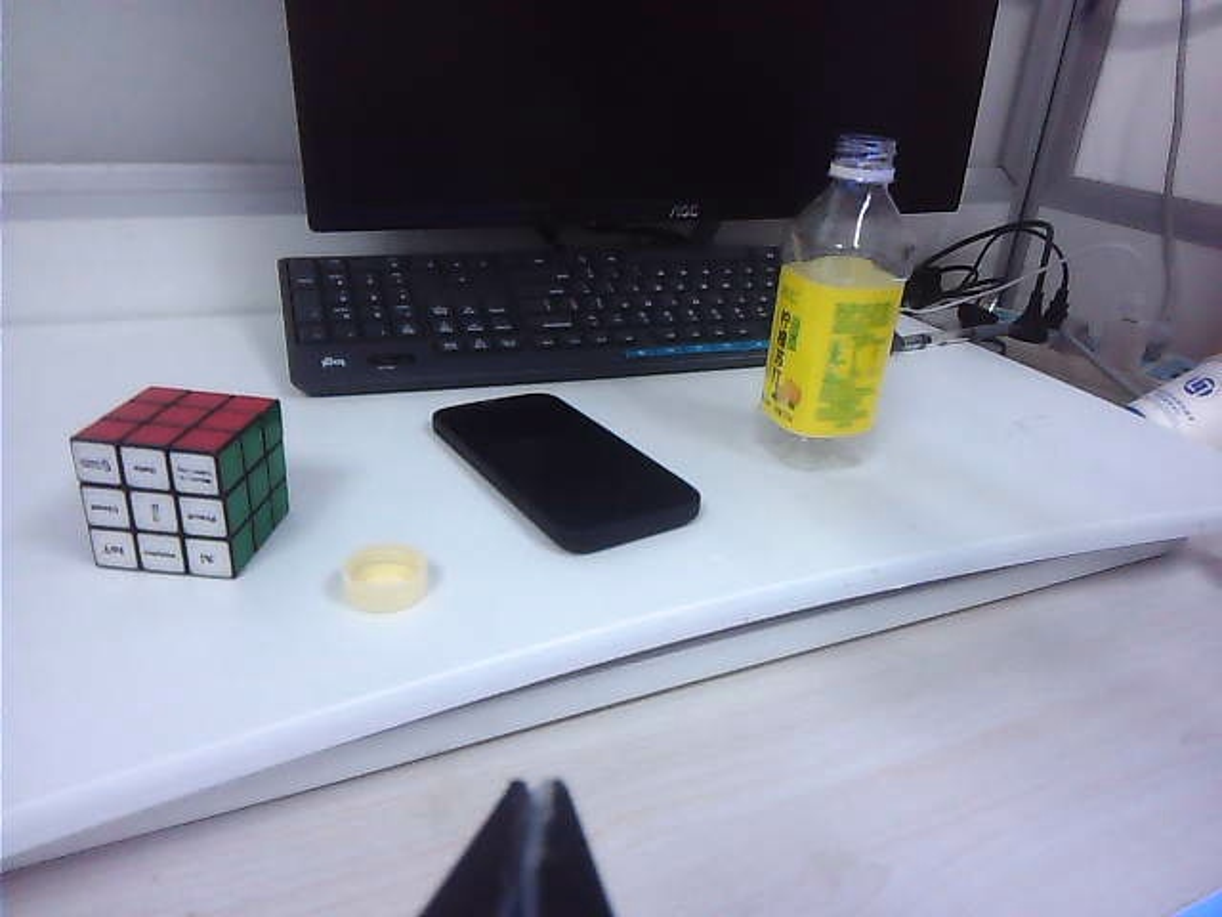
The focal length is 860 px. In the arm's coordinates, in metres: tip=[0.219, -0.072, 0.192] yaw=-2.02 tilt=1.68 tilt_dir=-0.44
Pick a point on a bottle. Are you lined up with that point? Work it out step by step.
Bottle: at (846, 256)
Spot straight below the gripper: below the picture
Gap right in the picture ≈ 0.117 m
Gap up in the picture ≈ 0.366 m
Picture right, in the arm's axes = (cos(yaw), sin(yaw)) = (cos(-2.02), sin(-2.02)) = (-0.434, -0.901)
Picture up, in the arm's axes = (-sin(yaw), cos(yaw)) = (0.901, -0.434)
Move = gap right × picture right + gap up × picture up = 0.117 × (-0.434, -0.901) + 0.366 × (0.901, -0.434) = (0.279, -0.264) m
Target = tip + move = (0.219, -0.072) + (0.279, -0.264) = (0.498, -0.336) m
Length of the move = √(0.279² + (-0.264)²) = 0.384 m
Lined up (within 0.02 m)? 0.384 ≥ 0.02, so no
